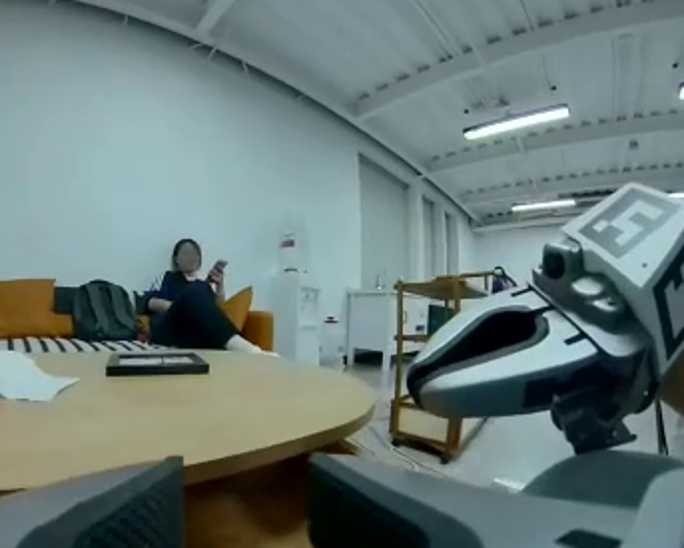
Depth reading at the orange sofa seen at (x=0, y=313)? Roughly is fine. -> 29 inches from the camera.
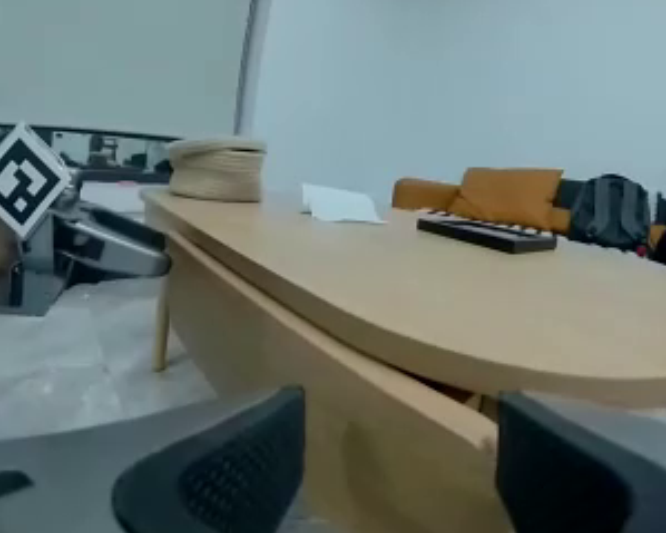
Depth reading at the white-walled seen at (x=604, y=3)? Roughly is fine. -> 41 inches from the camera.
